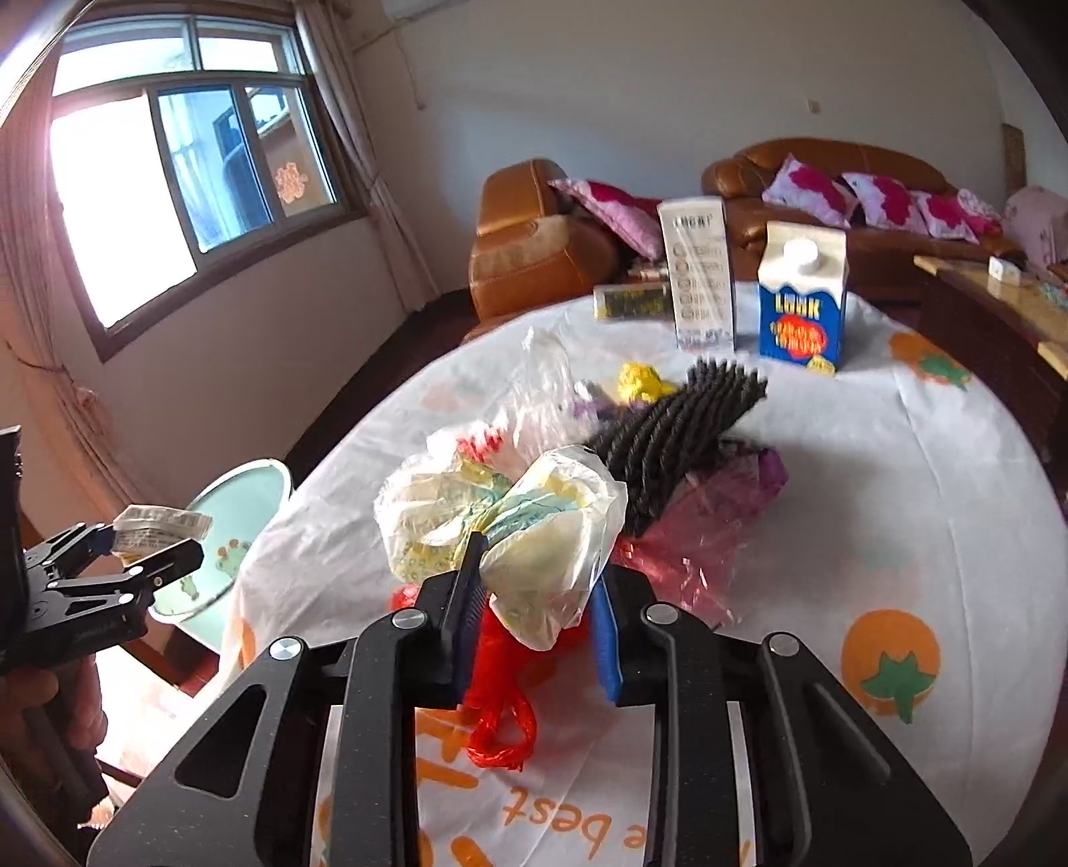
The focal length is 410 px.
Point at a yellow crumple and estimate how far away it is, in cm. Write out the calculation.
Position in the image: (641, 379)
Endpoints: (617, 382), (672, 384)
Size in the image = √((672 - 617)² + (384 - 382)²) = 55 px
True size ≈ 4.1 cm
Distance from the camera = focal length · true size / size in the image = 410 · 4.1 / 55 = 30.6 cm
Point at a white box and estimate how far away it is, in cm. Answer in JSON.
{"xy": [701, 273], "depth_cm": 29.9}
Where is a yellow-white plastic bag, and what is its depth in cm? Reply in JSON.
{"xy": [535, 527], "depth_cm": 11.6}
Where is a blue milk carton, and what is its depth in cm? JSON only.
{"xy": [802, 299], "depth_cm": 25.5}
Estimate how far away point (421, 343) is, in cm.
243.4
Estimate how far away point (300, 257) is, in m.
1.620
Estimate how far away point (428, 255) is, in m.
2.568
